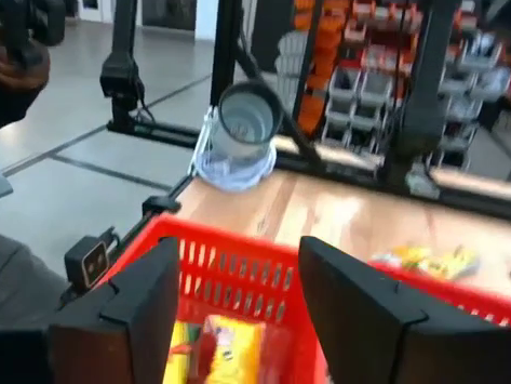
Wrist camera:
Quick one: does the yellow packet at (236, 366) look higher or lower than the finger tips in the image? lower
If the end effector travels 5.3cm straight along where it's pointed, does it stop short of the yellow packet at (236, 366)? nope
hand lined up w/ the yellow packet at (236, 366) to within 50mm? nope
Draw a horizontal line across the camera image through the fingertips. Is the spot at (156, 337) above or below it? below
